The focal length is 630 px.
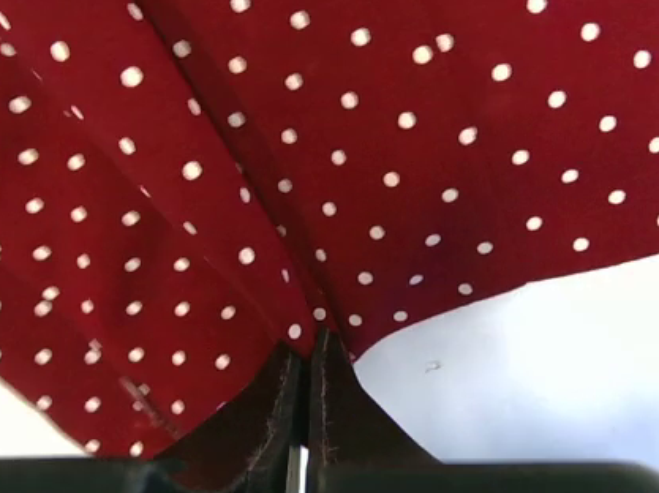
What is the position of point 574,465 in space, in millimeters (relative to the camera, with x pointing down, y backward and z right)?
(12, -33, 13)

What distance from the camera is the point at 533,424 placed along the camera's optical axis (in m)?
0.18

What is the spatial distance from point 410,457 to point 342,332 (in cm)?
9.2

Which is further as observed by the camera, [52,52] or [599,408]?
[599,408]

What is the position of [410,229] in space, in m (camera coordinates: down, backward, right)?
(-0.004, -0.159, 0.021)

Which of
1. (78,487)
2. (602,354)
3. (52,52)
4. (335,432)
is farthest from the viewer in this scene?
(602,354)

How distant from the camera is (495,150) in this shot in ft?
0.50

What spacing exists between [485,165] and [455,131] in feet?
0.04

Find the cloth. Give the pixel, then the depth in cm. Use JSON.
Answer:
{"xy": [301, 120], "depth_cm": 14.9}

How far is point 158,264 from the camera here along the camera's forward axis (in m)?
0.16

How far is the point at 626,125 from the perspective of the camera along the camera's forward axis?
15.1 cm

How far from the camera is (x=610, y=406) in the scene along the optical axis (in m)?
0.18

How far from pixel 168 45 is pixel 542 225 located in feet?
0.33

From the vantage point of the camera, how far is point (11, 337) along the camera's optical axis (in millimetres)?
165

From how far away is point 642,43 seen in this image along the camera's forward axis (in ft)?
0.47

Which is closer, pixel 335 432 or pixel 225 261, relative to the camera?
pixel 335 432

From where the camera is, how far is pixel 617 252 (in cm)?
16.5

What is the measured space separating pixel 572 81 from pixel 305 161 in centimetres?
6.5
